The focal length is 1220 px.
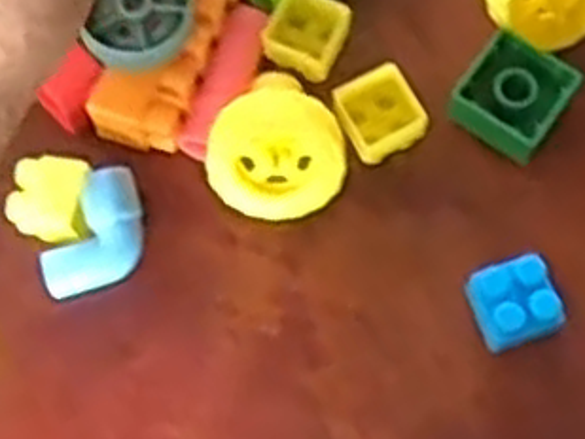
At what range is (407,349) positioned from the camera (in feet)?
1.316

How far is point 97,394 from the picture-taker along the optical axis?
39.9 centimetres

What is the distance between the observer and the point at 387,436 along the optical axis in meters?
0.391

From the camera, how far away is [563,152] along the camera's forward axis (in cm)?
41.8

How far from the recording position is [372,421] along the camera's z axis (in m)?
0.392

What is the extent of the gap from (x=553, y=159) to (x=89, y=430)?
7.03 inches

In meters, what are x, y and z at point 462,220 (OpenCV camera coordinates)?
(0.058, 0.000, 0.416)

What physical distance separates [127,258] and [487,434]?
0.128m

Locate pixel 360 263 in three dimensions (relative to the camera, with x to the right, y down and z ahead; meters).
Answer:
(0.023, 0.015, 0.410)

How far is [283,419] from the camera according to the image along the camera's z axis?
1.295 ft

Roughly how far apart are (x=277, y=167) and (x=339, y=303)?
0.049 metres

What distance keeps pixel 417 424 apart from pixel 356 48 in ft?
0.443

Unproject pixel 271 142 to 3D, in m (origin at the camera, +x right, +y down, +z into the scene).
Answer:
(-0.007, -0.025, 0.398)

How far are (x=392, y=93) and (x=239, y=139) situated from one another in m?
0.057

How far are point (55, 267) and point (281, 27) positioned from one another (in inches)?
4.41

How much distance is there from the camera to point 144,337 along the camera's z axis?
1.330ft

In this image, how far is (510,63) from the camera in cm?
41.4

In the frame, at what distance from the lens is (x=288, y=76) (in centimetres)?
41.9
